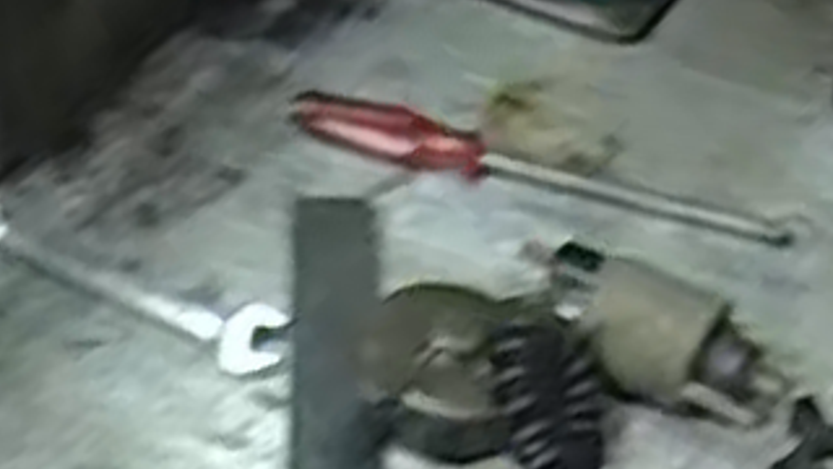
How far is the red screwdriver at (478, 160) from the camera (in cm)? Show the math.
Opposite edges: (294, 97), (788, 244)
Real span across the view ≈ 23.9 cm
Span in the image = √((788 − 294)² + (244 − 97)²) = 515 px
Focal length ≈ 1800 px
Depth = focal length × real span / span in the image = 1800 × 23.9 / 515 = 83.5 cm
